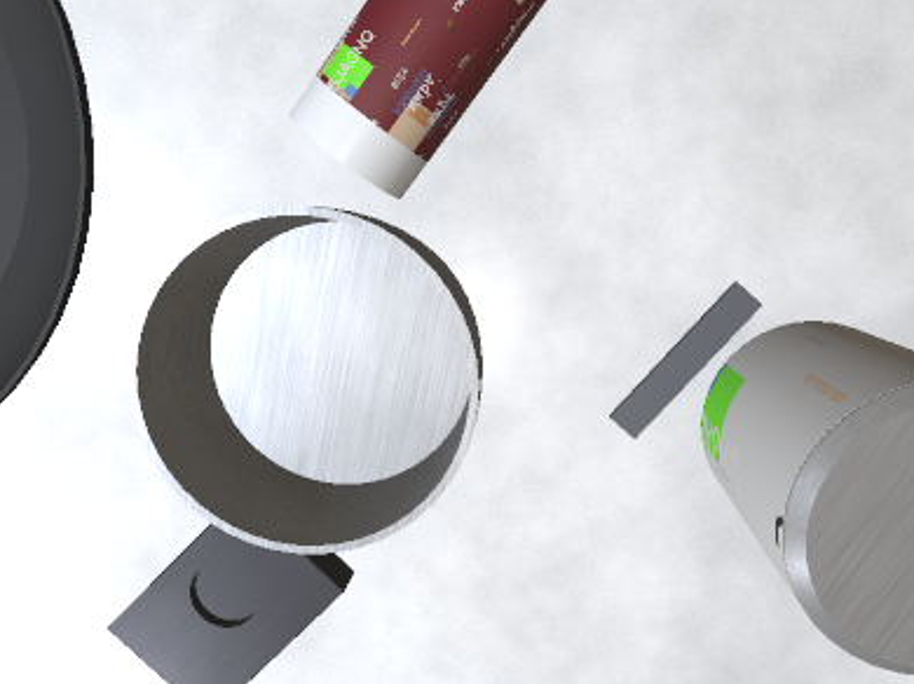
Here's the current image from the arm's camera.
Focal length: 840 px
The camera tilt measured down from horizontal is 80 deg.
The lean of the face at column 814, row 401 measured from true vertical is 0 deg.
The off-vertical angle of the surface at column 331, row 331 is 90 deg.
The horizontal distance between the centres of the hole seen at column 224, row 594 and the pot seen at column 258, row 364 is 98 mm.
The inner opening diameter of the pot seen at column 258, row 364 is 102 mm.
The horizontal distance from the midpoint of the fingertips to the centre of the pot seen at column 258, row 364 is 61 mm.
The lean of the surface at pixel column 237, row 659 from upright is 90 deg.
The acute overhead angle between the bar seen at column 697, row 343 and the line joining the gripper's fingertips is 48 deg.
